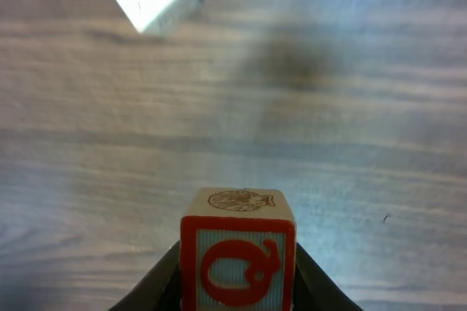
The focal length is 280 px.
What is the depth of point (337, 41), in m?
0.146
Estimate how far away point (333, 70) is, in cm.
15.1
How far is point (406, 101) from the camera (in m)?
0.147
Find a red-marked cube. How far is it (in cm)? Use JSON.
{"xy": [237, 223], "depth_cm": 7.2}
